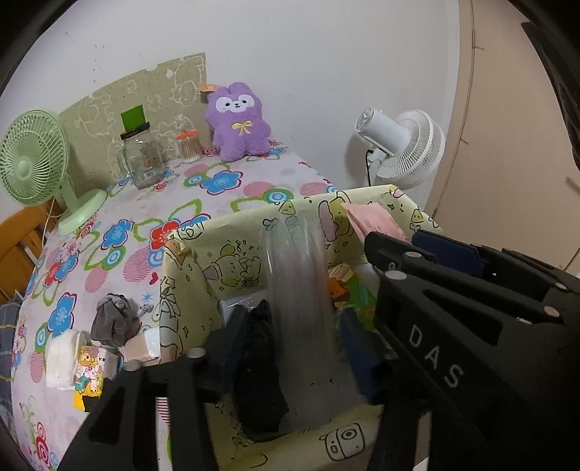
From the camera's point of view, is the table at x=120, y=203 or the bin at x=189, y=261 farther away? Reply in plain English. That's the table.
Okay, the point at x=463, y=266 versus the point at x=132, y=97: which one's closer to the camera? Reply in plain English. The point at x=463, y=266 is the nearer one.
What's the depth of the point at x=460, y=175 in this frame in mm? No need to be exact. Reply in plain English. Depth: 806 mm.
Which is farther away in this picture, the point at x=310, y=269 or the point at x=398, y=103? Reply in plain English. The point at x=398, y=103 is further away.
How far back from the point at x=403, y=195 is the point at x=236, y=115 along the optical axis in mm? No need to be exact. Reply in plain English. About 244 mm further away.
